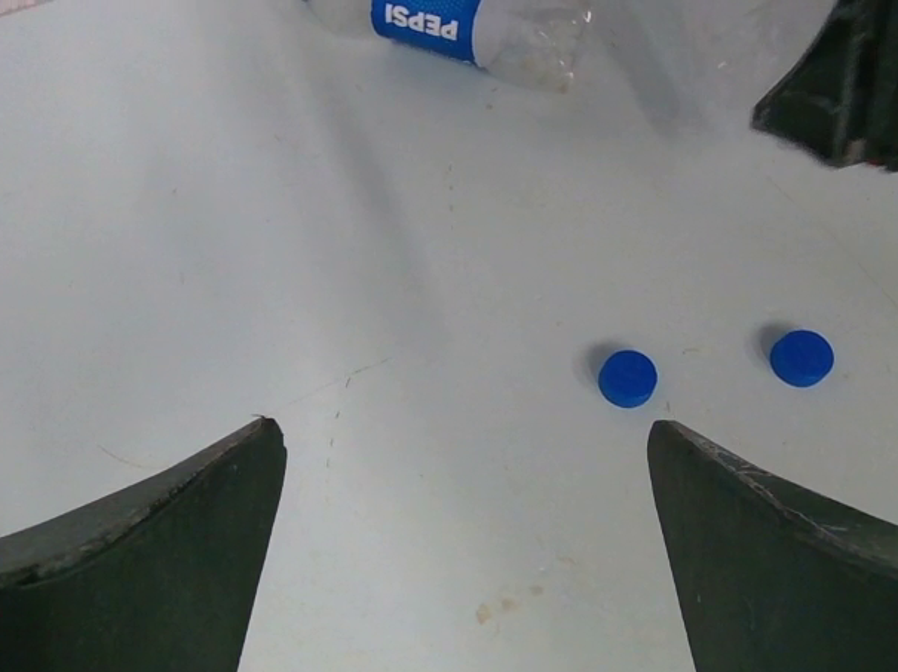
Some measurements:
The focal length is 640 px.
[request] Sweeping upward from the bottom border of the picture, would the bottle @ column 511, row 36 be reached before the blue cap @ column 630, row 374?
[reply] no
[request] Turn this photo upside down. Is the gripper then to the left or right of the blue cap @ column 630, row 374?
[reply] right
